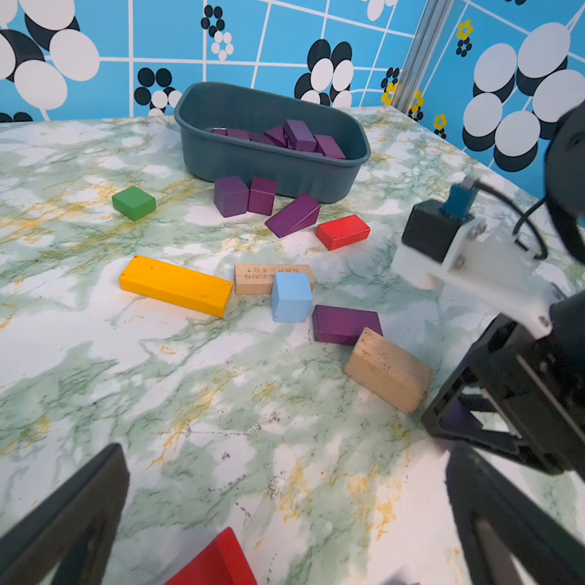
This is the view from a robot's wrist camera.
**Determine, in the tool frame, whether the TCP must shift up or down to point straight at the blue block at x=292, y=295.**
Down

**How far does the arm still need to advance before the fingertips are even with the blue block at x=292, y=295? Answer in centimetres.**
~20 centimetres

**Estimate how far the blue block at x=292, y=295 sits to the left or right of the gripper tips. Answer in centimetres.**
Right: 1 centimetre

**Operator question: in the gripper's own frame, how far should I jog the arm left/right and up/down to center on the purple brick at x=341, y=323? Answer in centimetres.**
Right: 6 centimetres and down: 9 centimetres

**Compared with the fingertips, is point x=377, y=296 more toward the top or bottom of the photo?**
Top

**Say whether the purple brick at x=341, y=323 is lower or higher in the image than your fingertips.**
Higher

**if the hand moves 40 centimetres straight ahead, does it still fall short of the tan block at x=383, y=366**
No

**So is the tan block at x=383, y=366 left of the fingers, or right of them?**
Right

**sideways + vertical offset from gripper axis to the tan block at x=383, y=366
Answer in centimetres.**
Right: 8 centimetres and down: 10 centimetres

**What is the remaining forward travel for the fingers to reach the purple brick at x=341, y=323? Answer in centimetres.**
~20 centimetres

